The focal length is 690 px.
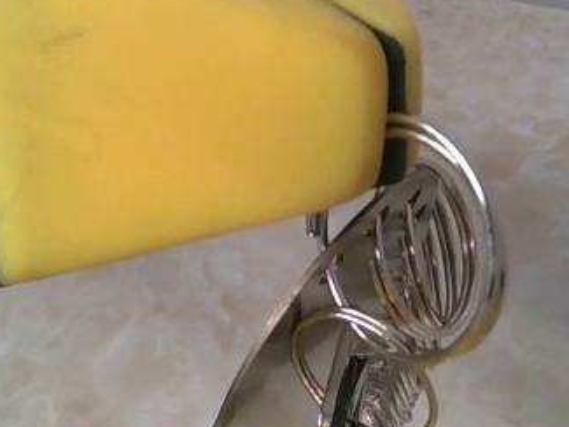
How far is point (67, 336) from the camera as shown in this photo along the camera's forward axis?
1.590 feet

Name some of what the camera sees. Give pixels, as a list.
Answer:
- keyring (261,399)

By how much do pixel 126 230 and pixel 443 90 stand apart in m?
0.533

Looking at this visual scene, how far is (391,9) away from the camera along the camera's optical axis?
0.065m

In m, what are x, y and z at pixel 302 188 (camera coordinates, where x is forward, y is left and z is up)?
(0.063, -0.002, 0.002)

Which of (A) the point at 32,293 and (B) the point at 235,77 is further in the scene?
(A) the point at 32,293

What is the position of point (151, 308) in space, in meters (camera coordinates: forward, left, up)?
(0.479, 0.091, -0.066)

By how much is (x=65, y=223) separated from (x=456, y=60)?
22.59 inches

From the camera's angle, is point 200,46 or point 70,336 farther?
point 70,336

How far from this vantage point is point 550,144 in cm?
47.3

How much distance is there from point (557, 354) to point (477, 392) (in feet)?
0.154

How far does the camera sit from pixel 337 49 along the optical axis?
59mm

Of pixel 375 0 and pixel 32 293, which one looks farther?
pixel 32 293

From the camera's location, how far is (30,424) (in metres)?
0.433

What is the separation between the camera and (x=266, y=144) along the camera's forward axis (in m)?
0.061

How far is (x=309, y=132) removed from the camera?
0.200 ft

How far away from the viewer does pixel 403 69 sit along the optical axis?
0.061 metres
